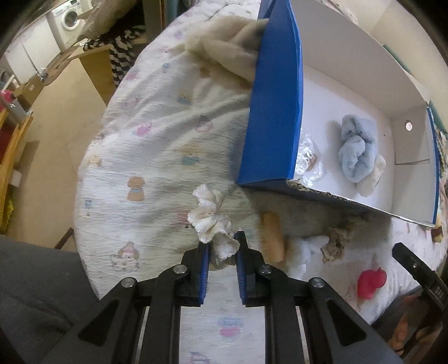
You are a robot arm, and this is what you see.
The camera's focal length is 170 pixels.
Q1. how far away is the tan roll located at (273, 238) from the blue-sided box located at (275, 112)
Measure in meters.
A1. 0.118 m

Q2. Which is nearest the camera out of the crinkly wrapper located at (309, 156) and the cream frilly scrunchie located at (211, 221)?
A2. the cream frilly scrunchie

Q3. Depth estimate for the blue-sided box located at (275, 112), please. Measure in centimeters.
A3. 10.3 cm

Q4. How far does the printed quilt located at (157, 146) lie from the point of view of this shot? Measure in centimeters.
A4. 17.3 cm

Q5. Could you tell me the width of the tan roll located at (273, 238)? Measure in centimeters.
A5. 2.1 cm

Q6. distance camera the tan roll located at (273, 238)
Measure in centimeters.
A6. 16.3 cm

